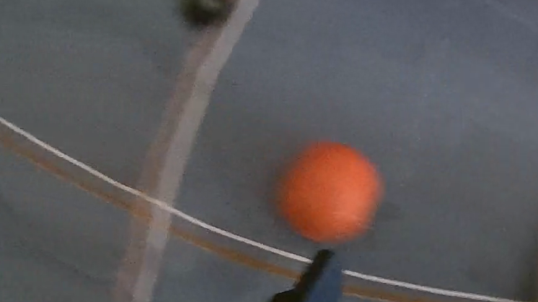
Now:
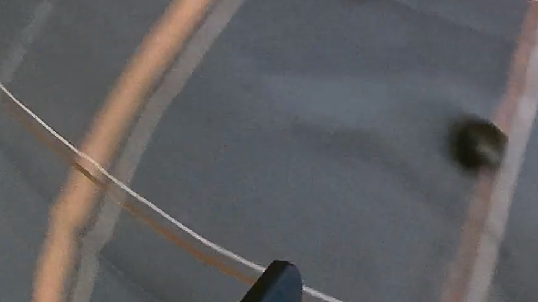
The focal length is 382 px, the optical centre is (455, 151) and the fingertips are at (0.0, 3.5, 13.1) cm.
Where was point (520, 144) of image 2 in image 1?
[253, 1]
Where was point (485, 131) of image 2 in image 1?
out of view
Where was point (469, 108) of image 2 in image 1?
out of view
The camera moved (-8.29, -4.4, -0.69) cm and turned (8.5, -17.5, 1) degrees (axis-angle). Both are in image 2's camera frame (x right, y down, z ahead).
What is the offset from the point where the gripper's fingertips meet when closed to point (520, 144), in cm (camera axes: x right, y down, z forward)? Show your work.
Match in image 1: (253, 1)
Lens distortion: too large to triangulate
Depth by eye ≈ 20.0 cm
Right of the camera = (x - centre x) · depth / focal length = (520 - 455) · 20.0 / 382 = 3.4 cm
Down from the camera = (y - centre y) · depth / focal length = (144 - 151) · 20.0 / 382 = -0.4 cm
Offset = (right, down, depth) - fingertips = (3.4, -0.4, 20.0) - (0.0, 3.5, 13.1) = (3.4, -3.9, 6.9) cm
Would the fingertips close on that exact spot? no
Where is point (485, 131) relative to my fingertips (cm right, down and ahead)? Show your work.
Match in image 1: out of view, so can't triangulate
Depth by eye ≈ 18.3 cm
Right of the camera = (x - centre x) · depth / focal length = (485 - 455) · 18.3 / 382 = 1.4 cm
Down from the camera = (y - centre y) · depth / focal length = (131 - 151) · 18.3 / 382 = -1.0 cm
Offset = (right, down, depth) - fingertips = (1.4, -1.0, 18.3) - (0.0, 3.5, 13.1) = (1.4, -4.5, 5.2) cm
Would the fingertips close on that exact spot? no
